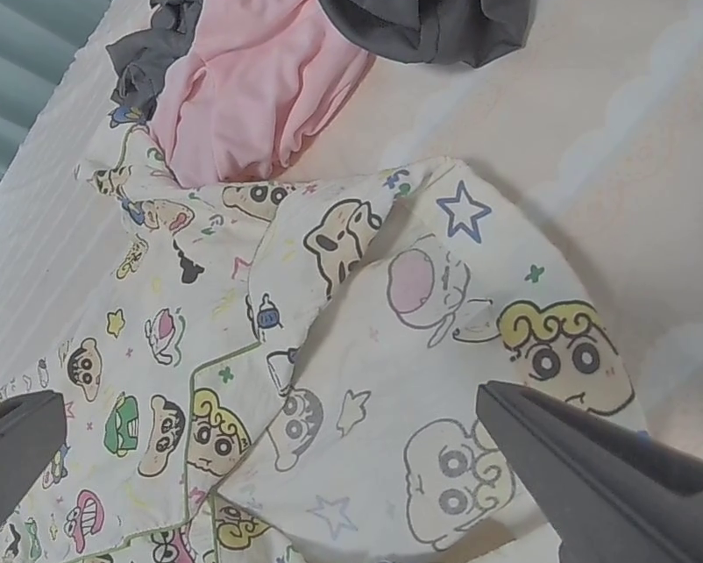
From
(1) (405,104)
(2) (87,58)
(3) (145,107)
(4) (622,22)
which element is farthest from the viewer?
(2) (87,58)

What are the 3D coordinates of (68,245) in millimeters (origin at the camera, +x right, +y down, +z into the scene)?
(-353, -32, 501)

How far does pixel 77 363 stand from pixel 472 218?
14.68 inches

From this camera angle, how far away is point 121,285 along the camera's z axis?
0.37 metres

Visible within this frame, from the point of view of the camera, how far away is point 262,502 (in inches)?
8.74

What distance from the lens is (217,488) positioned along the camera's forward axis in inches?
9.44

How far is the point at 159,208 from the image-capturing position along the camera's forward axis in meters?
0.29

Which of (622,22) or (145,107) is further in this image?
(145,107)

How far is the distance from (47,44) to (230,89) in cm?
138.9

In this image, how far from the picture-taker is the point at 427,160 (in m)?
0.22

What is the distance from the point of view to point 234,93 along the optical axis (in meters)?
0.26

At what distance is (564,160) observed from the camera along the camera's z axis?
178 millimetres

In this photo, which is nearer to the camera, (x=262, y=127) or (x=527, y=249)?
(x=527, y=249)

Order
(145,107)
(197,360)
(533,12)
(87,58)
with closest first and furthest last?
(533,12) < (197,360) < (145,107) < (87,58)

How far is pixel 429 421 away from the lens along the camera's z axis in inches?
7.36

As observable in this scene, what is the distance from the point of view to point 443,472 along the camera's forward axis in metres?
0.18

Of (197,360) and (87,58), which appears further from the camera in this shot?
(87,58)

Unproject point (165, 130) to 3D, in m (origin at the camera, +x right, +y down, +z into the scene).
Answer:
(-0.129, -0.103, 0.286)

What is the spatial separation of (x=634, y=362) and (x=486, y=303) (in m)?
0.06

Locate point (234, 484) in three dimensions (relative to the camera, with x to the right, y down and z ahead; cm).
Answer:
(-5.8, 11.0, 23.5)

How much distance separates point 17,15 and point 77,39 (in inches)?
8.54

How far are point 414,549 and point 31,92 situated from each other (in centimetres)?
167.2

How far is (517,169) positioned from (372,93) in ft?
0.36
